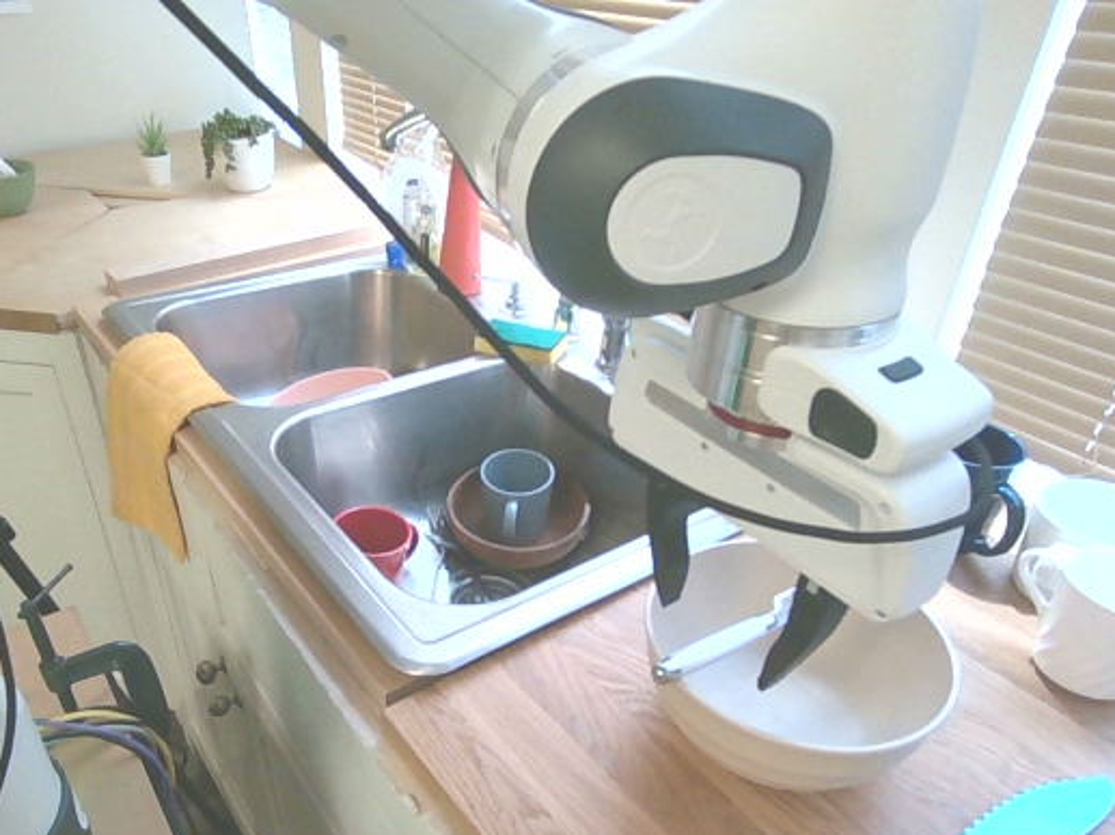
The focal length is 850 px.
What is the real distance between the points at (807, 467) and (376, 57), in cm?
26.4
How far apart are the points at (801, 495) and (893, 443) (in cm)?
7.0
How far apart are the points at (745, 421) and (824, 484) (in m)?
0.045
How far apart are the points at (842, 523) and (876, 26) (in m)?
0.196
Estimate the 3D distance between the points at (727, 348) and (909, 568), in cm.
12.0
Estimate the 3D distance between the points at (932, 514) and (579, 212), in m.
0.194
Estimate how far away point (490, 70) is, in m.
0.372
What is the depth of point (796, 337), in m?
0.352
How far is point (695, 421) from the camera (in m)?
0.447
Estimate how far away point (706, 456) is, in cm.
44.6
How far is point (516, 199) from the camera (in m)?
0.324
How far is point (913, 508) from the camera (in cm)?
34.3
